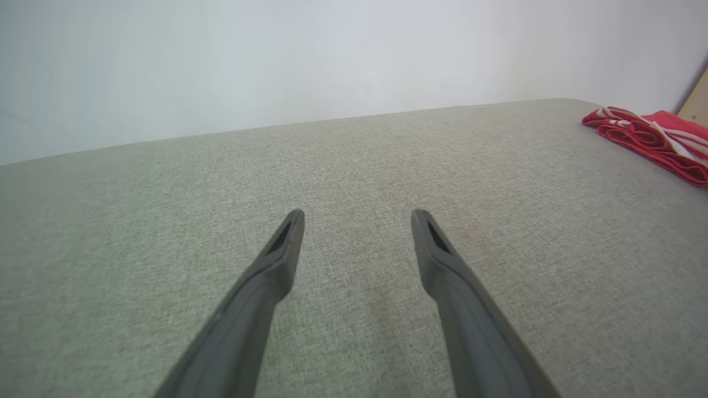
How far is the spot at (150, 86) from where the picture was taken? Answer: Approximately 0.400 meters.
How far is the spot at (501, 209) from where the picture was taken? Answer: Approximately 0.202 meters.
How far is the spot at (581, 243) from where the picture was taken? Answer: Approximately 0.179 meters.
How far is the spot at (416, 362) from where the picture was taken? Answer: Approximately 0.118 meters.
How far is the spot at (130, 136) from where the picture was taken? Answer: Approximately 0.423 meters.
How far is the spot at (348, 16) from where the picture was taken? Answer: Approximately 0.442 meters.
